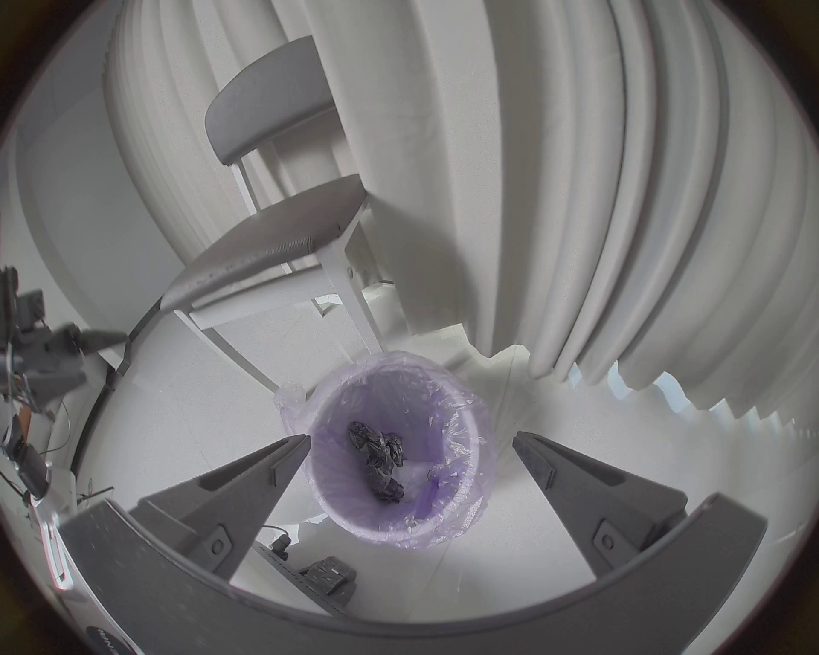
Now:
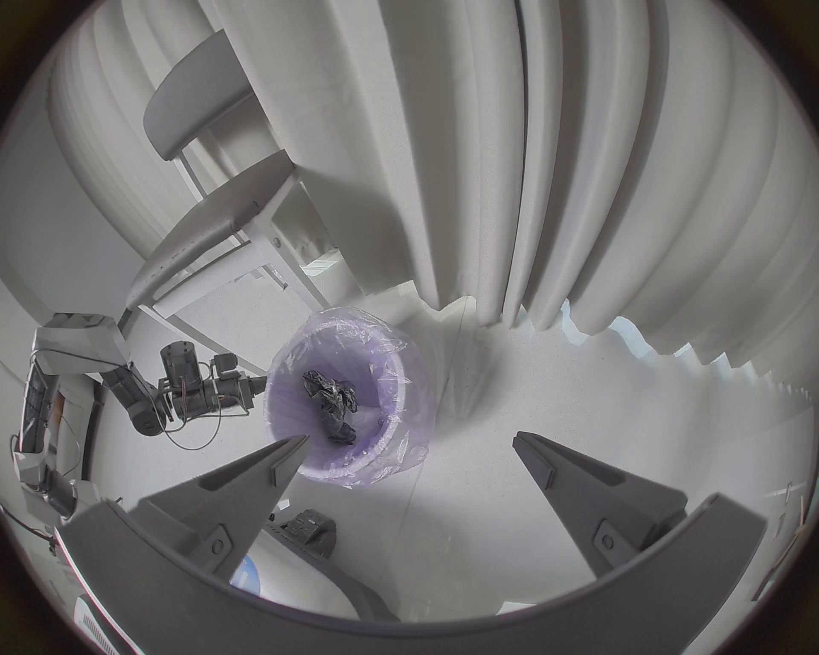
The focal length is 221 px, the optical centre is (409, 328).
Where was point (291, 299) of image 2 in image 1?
[329, 329]
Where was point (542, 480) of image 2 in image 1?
on the gripper
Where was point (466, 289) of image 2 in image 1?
[519, 337]
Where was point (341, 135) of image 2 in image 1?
[418, 169]
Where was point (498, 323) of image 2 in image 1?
[548, 375]
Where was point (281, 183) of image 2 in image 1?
[356, 209]
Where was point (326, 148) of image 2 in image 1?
[402, 180]
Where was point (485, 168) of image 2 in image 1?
[572, 223]
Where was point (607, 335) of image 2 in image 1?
[650, 390]
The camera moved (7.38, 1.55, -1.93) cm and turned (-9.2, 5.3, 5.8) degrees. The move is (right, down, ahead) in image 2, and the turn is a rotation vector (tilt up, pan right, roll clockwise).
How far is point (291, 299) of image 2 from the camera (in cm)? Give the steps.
Match in image 1: (329, 329)
Lens distortion: too large to triangulate
Depth by eye ≈ 75.9 cm
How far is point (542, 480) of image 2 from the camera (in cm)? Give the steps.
Match in image 1: it moves with the camera, so can't triangulate
Depth by eye ≈ 6.6 cm
